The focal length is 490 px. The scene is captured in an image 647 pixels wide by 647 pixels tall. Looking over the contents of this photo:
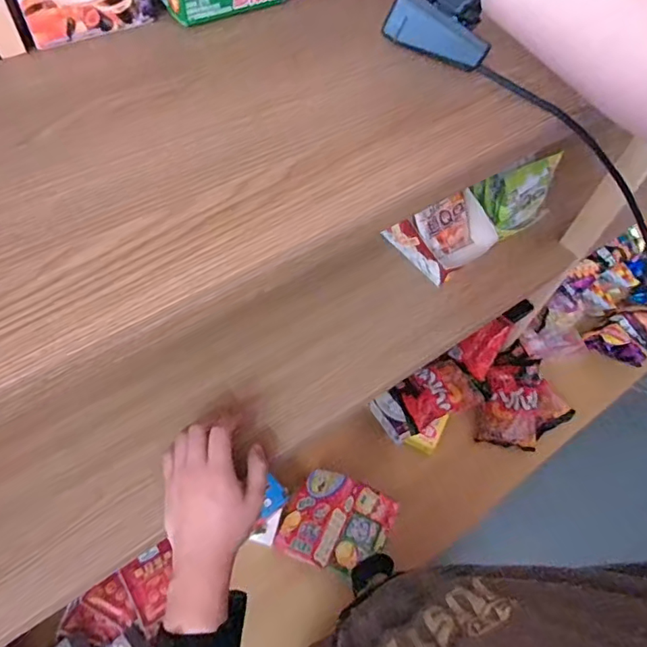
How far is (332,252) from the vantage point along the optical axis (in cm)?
28.2

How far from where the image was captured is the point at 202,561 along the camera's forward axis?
45.4 centimetres

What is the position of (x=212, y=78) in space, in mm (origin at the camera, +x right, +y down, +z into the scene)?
(-77, -170, 340)

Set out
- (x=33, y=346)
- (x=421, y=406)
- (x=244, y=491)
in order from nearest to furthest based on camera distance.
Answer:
(x=33, y=346) < (x=244, y=491) < (x=421, y=406)

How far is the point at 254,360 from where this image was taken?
591 millimetres

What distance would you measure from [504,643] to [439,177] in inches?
11.59

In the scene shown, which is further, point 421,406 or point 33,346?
point 421,406

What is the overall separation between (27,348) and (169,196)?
108 mm

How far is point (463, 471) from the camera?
943 mm

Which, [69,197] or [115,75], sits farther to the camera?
[115,75]

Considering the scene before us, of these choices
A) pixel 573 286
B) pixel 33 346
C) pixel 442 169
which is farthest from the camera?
pixel 573 286

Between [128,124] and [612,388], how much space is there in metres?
1.038

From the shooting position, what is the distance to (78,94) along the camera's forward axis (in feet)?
1.036

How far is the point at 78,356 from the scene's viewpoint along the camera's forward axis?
0.226 meters

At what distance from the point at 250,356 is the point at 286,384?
0.055m

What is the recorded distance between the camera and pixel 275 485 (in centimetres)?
79.8

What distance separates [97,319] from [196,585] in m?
0.323

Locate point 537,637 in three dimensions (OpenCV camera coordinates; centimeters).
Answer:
(12.8, 18.8, 29.4)

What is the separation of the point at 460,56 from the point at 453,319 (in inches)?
16.82

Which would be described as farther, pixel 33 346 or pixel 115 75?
pixel 115 75

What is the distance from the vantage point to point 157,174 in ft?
0.923

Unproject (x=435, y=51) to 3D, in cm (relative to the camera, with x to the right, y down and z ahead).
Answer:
(7.4, -18.1, 32.6)

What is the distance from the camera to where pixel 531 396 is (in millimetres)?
914
